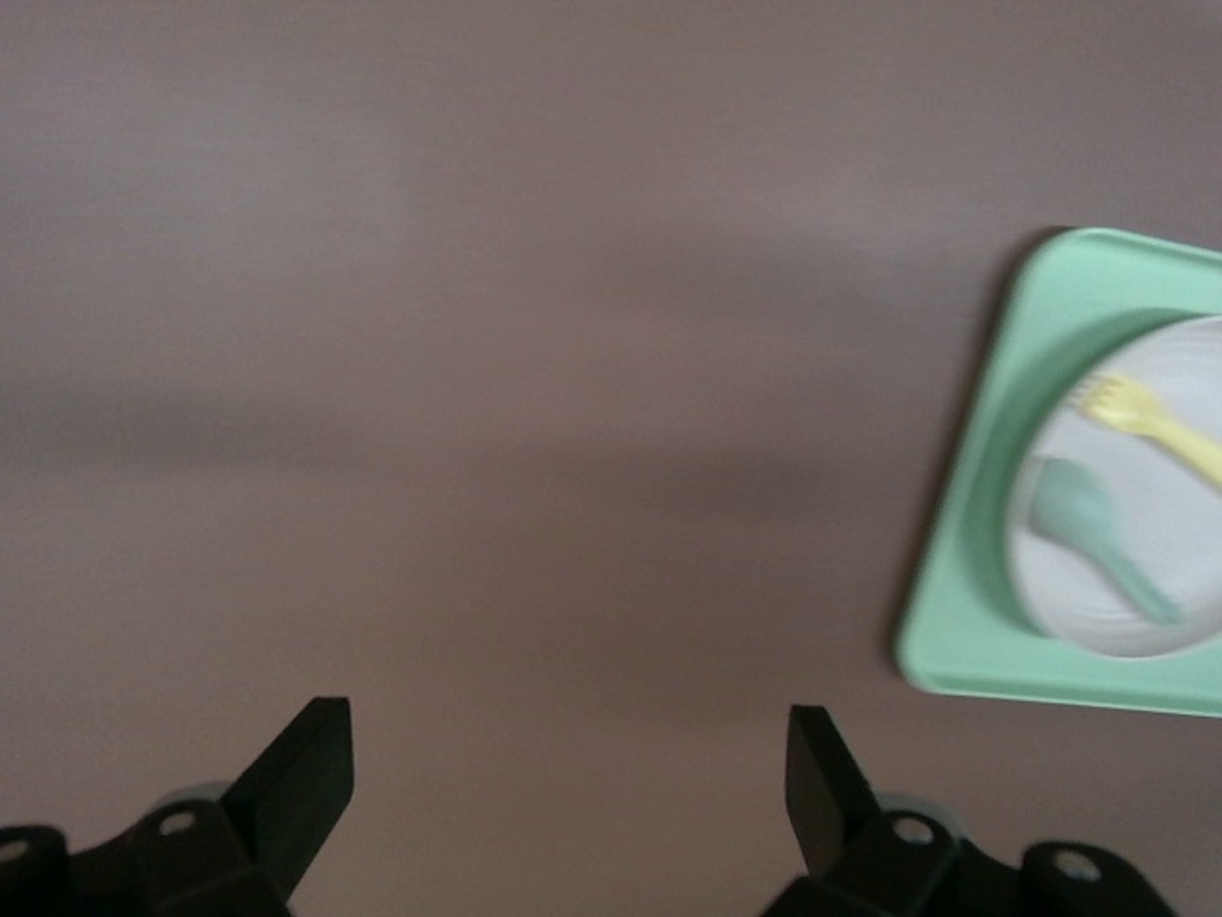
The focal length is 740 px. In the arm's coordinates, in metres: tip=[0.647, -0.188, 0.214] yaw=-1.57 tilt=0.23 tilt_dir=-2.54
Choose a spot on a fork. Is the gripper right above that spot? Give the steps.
Fork: at (1114, 400)
Where the gripper would land: (538, 473)
Gap right in the picture ≈ 0.303 m
Gap up in the picture ≈ 0.027 m
Picture right, in the arm's axes = (cos(yaw), sin(yaw)) = (cos(-1.57), sin(-1.57)) = (0.001, -1.000)
Picture up, in the arm's axes = (-sin(yaw), cos(yaw)) = (1.000, 0.001)
Move = gap right × picture right + gap up × picture up = 0.303 × (0.001, -1.000) + 0.027 × (1.000, 0.001) = (0.027, -0.303) m
Goal = tip + move = (0.647, -0.188) + (0.027, -0.303) = (0.674, -0.491) m
Length of the move = √(0.027² + (-0.303)²) = 0.304 m
Lined up (within 0.02 m)? 0.304 ≥ 0.02, so no
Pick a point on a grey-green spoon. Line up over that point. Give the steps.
Grey-green spoon: at (1075, 514)
Where the gripper would land: (538, 473)
Gap right in the picture ≈ 0.287 m
Gap up in the picture ≈ -0.034 m
Picture right, in the arm's axes = (cos(yaw), sin(yaw)) = (cos(-1.57), sin(-1.57)) = (0.001, -1.000)
Picture up, in the arm's axes = (-sin(yaw), cos(yaw)) = (1.000, 0.001)
Move = gap right × picture right + gap up × picture up = 0.287 × (0.001, -1.000) + (-0.034) × (1.000, 0.001) = (-0.034, -0.287) m
Goal = tip + move = (0.647, -0.188) + (-0.034, -0.287) = (0.613, -0.475) m
Length of the move = √((-0.034)² + (-0.287)²) = 0.289 m
Lined up to begin with (within 0.02 m)? 0.289 ≥ 0.02, so no
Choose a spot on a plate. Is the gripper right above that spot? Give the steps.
Plate: at (1169, 507)
Where the gripper would land: (538, 473)
Gap right in the picture ≈ 0.351 m
Gap up in the picture ≈ -0.036 m
Picture right, in the arm's axes = (cos(yaw), sin(yaw)) = (cos(-1.57), sin(-1.57)) = (0.001, -1.000)
Picture up, in the arm's axes = (-sin(yaw), cos(yaw)) = (1.000, 0.001)
Move = gap right × picture right + gap up × picture up = 0.351 × (0.001, -1.000) + (-0.036) × (1.000, 0.001) = (-0.036, -0.351) m
Goal = tip + move = (0.647, -0.188) + (-0.036, -0.351) = (0.611, -0.539) m
Length of the move = √((-0.036)² + (-0.351)²) = 0.353 m
Lined up (within 0.02 m)? 0.353 ≥ 0.02, so no
